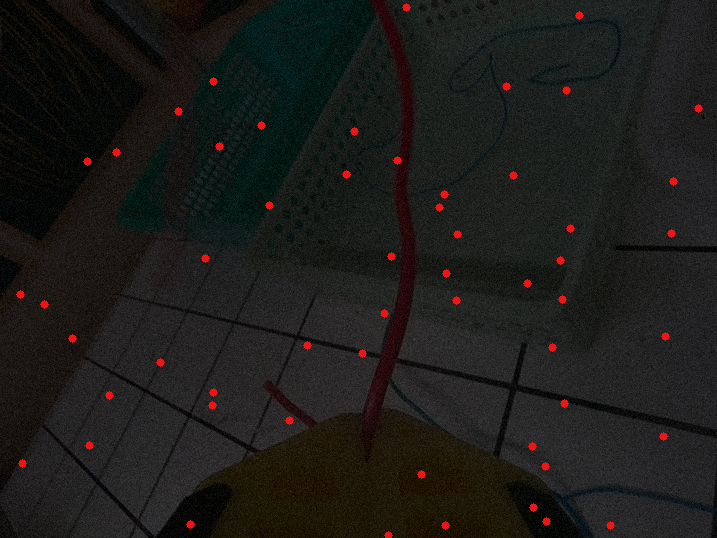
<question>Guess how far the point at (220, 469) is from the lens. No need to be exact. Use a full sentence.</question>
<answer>The camera depth at the point at (220, 469) is 37 centimetres.</answer>
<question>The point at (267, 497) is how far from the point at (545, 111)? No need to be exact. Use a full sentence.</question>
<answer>The actual distance between the point at (545, 111) and the point at (267, 497) is close to 38 centimetres.</answer>
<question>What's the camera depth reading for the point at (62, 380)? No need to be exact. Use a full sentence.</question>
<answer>Looking through the camera, the point at (62, 380) is about 67 centimetres away.</answer>
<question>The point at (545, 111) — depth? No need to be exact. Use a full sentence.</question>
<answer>Looking through the camera, the point at (545, 111) is about 36 centimetres away.</answer>
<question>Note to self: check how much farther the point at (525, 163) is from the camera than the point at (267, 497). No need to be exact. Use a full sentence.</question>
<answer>Compared with the point at (267, 497), the point at (525, 163) is farther from the lens by 28 centimetres.</answer>
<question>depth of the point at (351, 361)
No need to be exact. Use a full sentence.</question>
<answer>From the viewpoint of this photo, the point at (351, 361) is 35 centimetres away.</answer>
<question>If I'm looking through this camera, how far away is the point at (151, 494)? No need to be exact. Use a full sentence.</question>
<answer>The point at (151, 494) is at a depth of 41 centimetres.</answer>
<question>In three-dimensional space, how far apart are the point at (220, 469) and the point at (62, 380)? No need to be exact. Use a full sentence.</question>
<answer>The actual distance between the point at (220, 469) and the point at (62, 380) is close to 45 centimetres.</answer>
